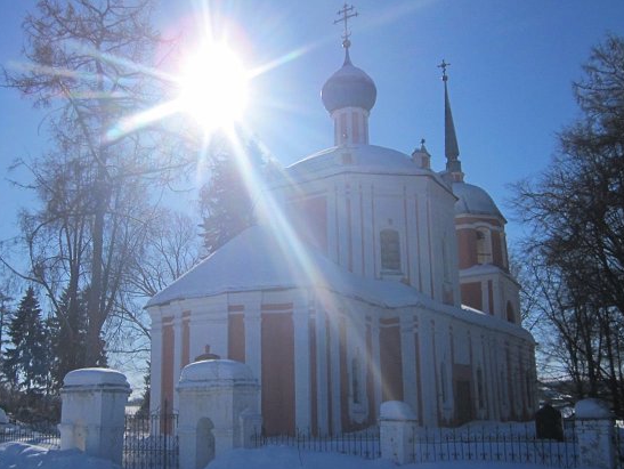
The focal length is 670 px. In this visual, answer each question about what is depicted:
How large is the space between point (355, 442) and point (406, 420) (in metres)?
1.78

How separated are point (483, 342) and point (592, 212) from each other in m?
15.6

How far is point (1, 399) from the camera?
38.9 m

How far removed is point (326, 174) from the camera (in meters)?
22.7

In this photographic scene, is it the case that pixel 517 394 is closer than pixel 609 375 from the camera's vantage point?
No

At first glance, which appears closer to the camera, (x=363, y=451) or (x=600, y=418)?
(x=600, y=418)

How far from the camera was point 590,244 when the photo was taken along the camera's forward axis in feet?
37.1

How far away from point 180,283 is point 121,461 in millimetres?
6493

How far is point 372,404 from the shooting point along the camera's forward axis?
19241mm

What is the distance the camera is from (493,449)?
13.7m

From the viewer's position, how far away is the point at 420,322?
20335mm

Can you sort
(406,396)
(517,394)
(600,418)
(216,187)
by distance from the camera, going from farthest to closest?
1. (216,187)
2. (517,394)
3. (406,396)
4. (600,418)

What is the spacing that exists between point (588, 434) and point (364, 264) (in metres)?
11.5

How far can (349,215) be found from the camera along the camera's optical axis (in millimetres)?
22289

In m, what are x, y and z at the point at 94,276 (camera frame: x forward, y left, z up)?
(18.91, 6.17, -1.19)

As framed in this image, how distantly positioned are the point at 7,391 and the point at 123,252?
22756 millimetres

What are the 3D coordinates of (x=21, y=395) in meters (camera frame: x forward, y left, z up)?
(41.08, 17.93, -9.91)

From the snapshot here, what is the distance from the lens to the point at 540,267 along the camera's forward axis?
43.0 ft

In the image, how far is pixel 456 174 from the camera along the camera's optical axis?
3635cm

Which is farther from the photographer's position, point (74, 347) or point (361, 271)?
point (74, 347)

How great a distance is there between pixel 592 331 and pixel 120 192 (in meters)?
13.7

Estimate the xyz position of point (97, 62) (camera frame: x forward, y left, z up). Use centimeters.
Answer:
(1844, 591, 475)

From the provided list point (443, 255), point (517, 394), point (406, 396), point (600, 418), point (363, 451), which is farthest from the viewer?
point (517, 394)
